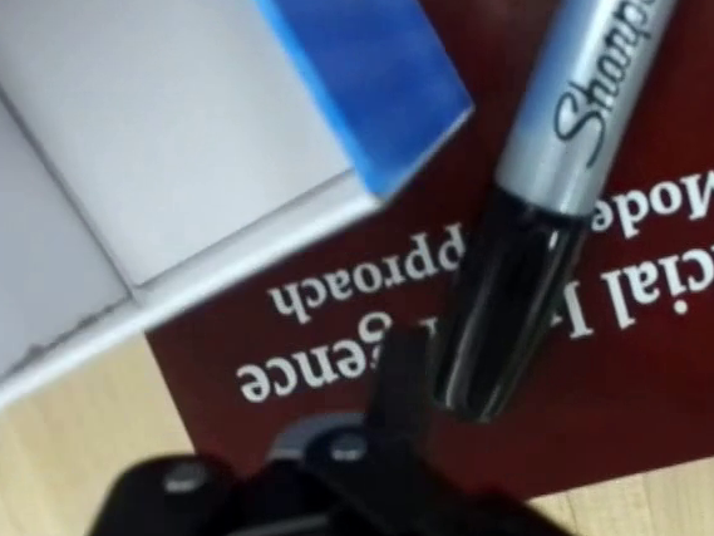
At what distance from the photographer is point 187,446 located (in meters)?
0.271

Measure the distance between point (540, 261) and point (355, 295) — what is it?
0.158 feet

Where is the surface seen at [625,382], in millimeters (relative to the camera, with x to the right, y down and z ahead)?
(60, 26, 199)

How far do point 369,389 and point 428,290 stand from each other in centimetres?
2.8

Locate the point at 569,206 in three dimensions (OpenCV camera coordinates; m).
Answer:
(0.040, -0.012, 0.172)

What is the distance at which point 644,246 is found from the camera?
190mm

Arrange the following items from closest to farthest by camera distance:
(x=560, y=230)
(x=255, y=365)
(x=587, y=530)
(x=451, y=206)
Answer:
1. (x=560, y=230)
2. (x=451, y=206)
3. (x=255, y=365)
4. (x=587, y=530)

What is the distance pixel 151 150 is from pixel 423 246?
0.064m

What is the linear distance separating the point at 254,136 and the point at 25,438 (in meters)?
0.128

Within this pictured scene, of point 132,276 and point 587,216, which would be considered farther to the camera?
point 132,276

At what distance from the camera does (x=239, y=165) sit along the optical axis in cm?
21.1

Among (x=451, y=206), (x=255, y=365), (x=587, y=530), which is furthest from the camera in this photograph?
(x=587, y=530)

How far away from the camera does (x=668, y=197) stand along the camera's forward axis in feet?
0.609

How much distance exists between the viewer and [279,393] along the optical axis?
21.9 centimetres

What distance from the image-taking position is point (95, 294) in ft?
0.688

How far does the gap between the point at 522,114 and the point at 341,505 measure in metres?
0.091

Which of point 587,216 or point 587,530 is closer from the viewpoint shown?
point 587,216

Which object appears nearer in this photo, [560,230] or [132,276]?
[560,230]

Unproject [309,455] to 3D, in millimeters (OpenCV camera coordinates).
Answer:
(-6, 23, 116)

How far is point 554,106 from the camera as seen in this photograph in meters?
0.167

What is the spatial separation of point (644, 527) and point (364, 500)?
16.8cm

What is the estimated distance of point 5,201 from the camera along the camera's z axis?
198mm

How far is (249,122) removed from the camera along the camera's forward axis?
20.8 cm
